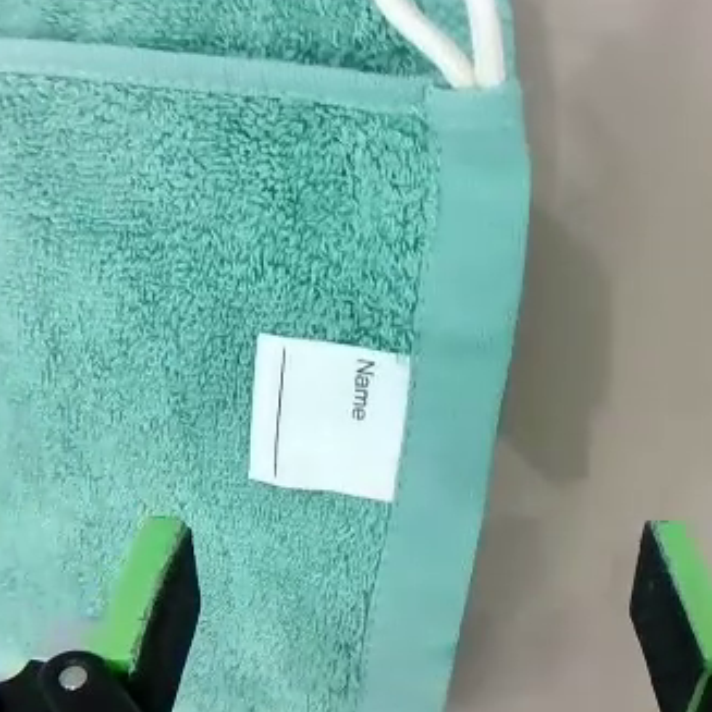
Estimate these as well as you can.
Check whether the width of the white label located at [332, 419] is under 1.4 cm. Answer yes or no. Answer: no
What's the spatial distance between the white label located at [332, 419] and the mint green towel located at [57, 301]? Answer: ~6.6 cm
